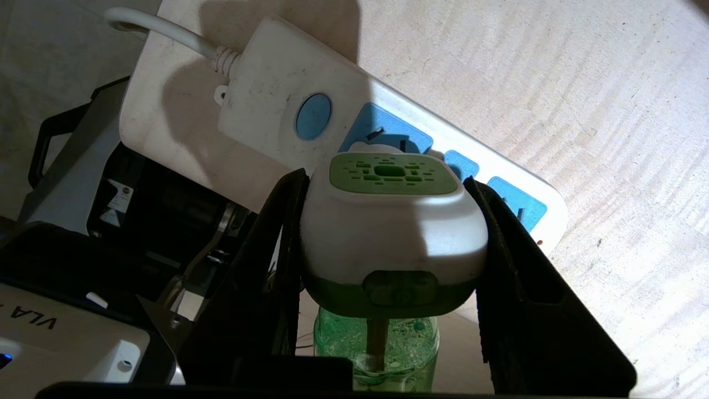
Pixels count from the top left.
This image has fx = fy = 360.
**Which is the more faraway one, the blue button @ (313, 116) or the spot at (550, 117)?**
spot at (550, 117)

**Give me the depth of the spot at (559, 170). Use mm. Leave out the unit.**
199

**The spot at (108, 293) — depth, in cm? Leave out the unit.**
34.3

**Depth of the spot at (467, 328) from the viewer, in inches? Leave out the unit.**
9.3

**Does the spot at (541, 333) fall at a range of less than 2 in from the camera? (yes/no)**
no

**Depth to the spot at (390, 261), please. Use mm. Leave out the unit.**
84

